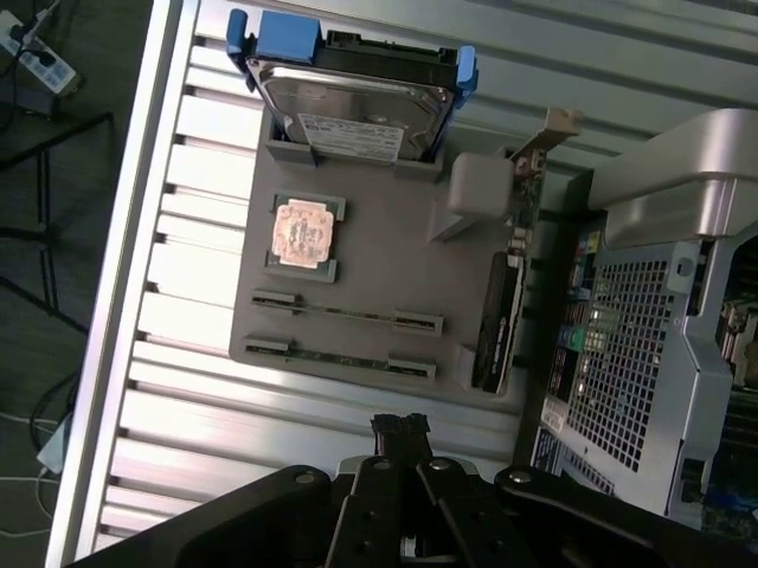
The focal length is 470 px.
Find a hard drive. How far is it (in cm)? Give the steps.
Location: (346, 95)
Opposite edges: (241, 71), (454, 109)
Apparent size = sqrt((454 - 241)^2 + (109 - 71)^2) = 216 px
Real size: about 10.8 cm
Distance from the camera = focal length * real size / apparent size = 470 * 10.8 / 216 = 23.5 cm
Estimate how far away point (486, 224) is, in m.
0.36
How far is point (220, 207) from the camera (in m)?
0.37
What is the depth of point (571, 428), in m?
0.31
